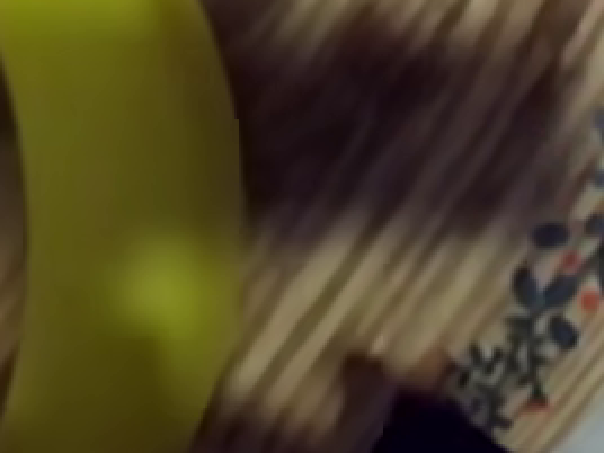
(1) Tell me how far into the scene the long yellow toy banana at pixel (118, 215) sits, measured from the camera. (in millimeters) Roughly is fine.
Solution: ~135 mm
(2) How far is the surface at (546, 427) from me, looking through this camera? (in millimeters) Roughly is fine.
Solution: ~179 mm
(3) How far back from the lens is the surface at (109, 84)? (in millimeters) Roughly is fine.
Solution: ~133 mm
